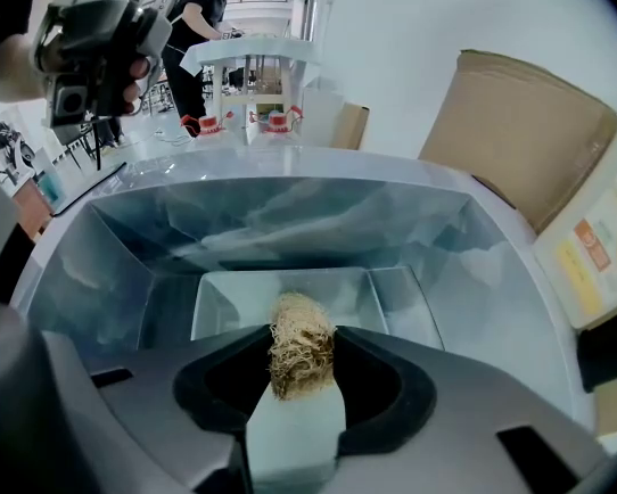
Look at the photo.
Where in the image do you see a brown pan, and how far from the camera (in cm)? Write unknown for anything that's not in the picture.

unknown

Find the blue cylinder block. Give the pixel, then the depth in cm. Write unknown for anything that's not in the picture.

unknown

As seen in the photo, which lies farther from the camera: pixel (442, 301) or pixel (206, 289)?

Pixel (442, 301).

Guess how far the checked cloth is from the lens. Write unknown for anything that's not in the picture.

unknown

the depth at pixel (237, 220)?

11.9 cm.

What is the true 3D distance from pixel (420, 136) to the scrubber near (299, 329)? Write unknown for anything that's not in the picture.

49.5 cm.

